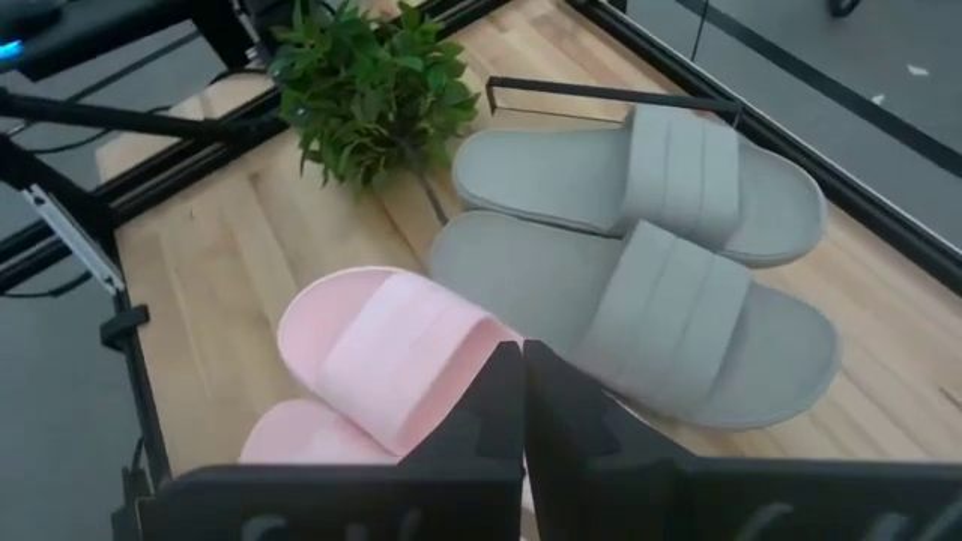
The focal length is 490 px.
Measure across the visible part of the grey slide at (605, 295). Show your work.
Actual span ≈ 25.4 cm
Opposite edges: (449, 223), (820, 395)
Span in the image = √((820 - 449)² + (395 - 223)²) = 409 px
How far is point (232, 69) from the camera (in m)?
0.791
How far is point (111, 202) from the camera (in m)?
0.686
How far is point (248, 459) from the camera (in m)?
0.308
